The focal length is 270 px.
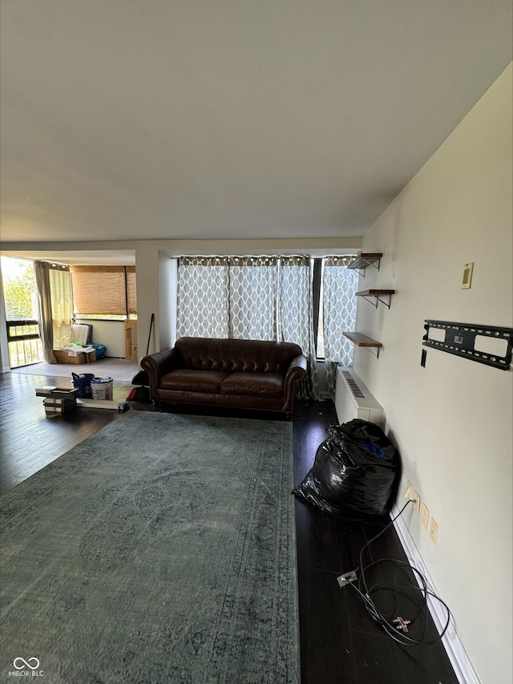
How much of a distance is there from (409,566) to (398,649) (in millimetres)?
432

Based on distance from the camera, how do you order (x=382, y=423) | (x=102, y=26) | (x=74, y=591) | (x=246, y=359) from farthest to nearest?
(x=246, y=359) > (x=382, y=423) > (x=74, y=591) > (x=102, y=26)

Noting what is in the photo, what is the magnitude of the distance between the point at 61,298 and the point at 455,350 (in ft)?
24.4

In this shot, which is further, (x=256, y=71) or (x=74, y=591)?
(x=74, y=591)

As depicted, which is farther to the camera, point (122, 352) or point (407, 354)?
point (122, 352)

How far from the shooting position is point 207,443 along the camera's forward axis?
2648mm

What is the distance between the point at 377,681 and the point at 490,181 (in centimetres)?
195

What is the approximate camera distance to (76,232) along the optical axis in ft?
11.9

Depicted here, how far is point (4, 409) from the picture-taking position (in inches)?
136

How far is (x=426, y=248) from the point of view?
61.1 inches

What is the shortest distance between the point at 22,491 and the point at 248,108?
9.07ft

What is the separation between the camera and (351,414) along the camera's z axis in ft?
7.84

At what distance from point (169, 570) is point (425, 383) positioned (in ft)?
5.49

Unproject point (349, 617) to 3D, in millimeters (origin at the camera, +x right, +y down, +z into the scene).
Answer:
(429, 1266, 1239)

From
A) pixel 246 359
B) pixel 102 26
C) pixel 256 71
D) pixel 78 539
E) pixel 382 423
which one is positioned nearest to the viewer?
pixel 102 26

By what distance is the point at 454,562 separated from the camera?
113cm

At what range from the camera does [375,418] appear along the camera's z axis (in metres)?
2.14

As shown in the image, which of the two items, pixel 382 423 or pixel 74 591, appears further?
pixel 382 423

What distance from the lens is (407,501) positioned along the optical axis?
5.29 ft

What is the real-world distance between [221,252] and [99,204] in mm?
1796

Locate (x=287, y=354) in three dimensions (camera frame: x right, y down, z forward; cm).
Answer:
(44, 18, 388)

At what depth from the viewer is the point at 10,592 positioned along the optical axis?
1264 mm

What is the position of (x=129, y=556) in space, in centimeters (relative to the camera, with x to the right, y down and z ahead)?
(-69, 116, 146)
